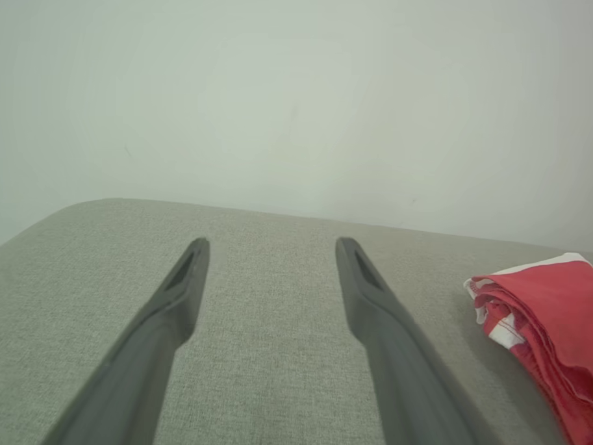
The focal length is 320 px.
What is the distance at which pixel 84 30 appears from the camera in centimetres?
51.4

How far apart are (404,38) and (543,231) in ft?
1.603

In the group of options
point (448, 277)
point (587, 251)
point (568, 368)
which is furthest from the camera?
point (587, 251)

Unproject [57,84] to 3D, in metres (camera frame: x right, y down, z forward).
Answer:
(-0.438, -0.255, 0.544)

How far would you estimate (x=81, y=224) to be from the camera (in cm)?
38.4

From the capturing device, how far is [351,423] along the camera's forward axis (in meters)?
0.202

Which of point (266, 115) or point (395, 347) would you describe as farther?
point (266, 115)

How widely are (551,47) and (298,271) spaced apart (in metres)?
0.591

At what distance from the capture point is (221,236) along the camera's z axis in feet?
1.259

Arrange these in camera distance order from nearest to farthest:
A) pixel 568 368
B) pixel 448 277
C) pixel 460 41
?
pixel 568 368 → pixel 448 277 → pixel 460 41

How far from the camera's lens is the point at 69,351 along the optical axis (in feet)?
0.703

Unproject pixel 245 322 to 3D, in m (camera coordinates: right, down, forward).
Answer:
(-0.043, 0.085, 0.261)

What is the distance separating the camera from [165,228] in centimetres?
39.0

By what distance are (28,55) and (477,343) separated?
0.795 m

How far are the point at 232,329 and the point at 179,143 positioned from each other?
1.486 feet

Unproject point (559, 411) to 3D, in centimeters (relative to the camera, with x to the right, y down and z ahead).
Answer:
(17.0, 12.2, 20.2)

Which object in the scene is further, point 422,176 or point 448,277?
point 422,176

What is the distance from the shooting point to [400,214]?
0.667 meters

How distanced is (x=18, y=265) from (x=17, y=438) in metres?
0.207

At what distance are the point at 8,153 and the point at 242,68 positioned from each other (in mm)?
512

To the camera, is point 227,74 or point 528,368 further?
point 227,74

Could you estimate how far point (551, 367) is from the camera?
0.215 metres

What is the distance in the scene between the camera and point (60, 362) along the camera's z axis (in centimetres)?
20.4
